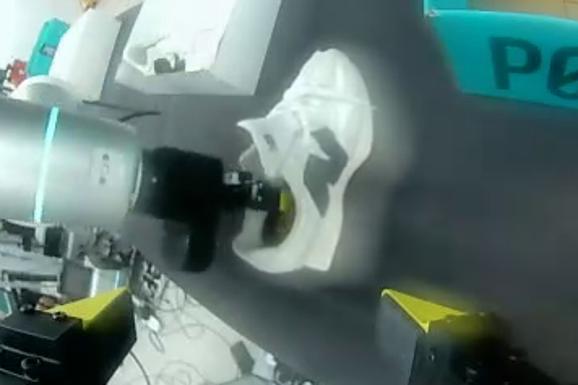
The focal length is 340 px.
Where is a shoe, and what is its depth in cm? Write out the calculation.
Pixel: (312, 142)
Opposite edges: (302, 264), (307, 61)
Apparent size = √((307 − 302)² + (264 − 61)²) = 203 px
Physical size ≈ 24.7 cm
Distance from the camera = focal length × physical size ÷ apparent size = 340 × 24.7 ÷ 203 = 41.4 cm
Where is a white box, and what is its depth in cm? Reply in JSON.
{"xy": [208, 13], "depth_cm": 64.1}
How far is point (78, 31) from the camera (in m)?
1.01
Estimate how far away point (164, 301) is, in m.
1.82
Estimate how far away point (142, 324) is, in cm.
193.2
